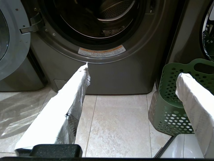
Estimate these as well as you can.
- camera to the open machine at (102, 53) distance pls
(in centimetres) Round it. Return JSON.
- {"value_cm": 77}
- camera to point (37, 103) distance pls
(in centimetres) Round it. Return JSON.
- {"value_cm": 99}
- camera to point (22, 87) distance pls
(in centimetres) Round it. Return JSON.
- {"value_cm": 101}
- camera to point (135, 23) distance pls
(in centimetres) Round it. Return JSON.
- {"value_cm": 65}
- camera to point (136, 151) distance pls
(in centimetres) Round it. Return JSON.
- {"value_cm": 74}
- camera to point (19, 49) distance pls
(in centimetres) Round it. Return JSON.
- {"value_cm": 64}
